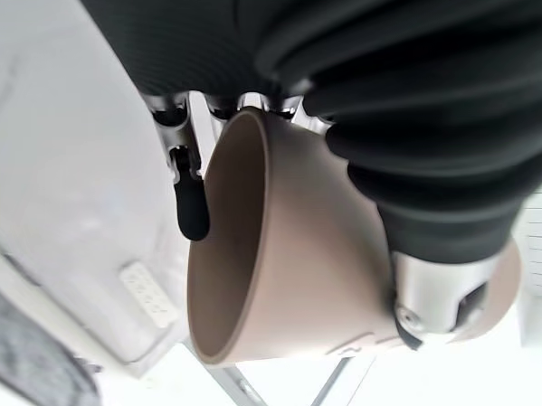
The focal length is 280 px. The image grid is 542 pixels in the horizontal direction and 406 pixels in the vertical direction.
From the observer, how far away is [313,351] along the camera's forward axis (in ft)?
0.322

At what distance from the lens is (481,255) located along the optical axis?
0.065 meters

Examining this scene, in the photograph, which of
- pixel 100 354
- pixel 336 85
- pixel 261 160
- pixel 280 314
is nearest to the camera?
pixel 336 85

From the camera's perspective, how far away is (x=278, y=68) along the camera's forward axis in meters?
0.069

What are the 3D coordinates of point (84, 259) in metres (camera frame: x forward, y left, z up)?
(0.726, 0.480, -0.146)

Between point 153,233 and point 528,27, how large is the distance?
87.9cm

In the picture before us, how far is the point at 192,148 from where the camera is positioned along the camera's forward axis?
12.3 centimetres

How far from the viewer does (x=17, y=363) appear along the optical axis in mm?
319

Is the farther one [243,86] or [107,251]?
[107,251]

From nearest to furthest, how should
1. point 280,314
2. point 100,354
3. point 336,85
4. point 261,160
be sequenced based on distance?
1. point 336,85
2. point 280,314
3. point 261,160
4. point 100,354

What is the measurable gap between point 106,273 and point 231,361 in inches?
31.50

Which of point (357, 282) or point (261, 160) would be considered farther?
point (261, 160)

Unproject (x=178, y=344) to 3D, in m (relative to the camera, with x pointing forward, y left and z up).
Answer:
(0.863, 0.292, -0.446)

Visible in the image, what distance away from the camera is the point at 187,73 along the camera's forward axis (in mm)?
84

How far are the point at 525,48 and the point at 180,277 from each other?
0.925 metres

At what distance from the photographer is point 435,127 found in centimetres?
5.3

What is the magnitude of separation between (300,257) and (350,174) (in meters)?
0.030

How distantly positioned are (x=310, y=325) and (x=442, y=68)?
0.078 m

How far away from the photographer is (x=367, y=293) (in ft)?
0.313

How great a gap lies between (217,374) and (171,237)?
816 mm

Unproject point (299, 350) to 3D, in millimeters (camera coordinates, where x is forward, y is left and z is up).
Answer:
(96, -10, -52)

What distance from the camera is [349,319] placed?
0.096m

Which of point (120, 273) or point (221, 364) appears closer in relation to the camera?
point (221, 364)
